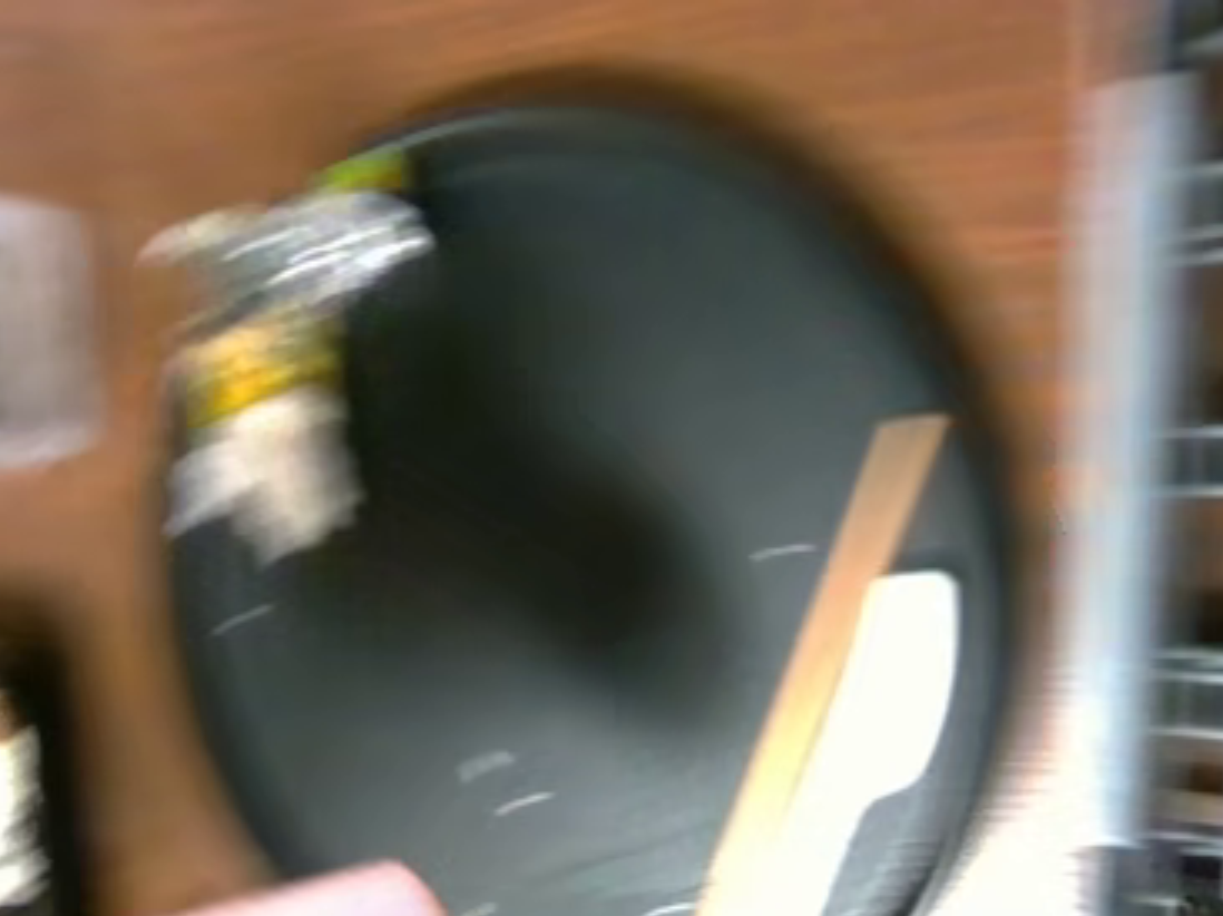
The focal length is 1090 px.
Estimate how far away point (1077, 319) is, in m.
0.31
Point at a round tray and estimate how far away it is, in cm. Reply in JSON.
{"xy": [486, 680], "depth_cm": 42.9}
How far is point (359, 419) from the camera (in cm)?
43.6
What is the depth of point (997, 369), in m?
0.32
